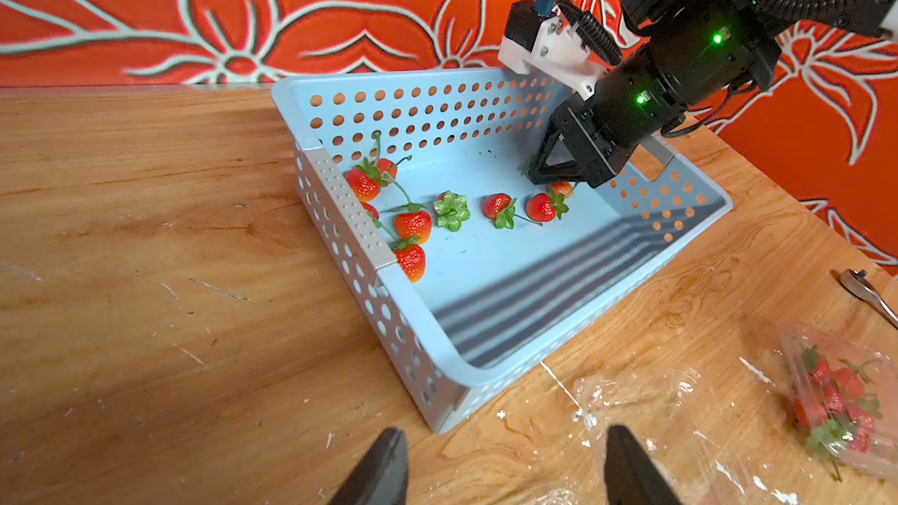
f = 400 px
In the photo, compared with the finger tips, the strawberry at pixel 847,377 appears higher.
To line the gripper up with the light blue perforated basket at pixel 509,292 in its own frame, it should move 0.2 centimetres right and 8.8 centimetres down.
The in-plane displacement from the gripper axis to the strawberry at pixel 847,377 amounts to 25.8 centimetres right and 14.7 centimetres down.
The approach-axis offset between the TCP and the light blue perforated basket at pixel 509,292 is 17.6 centimetres.
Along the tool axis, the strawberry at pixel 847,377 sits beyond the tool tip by 15.4 centimetres.
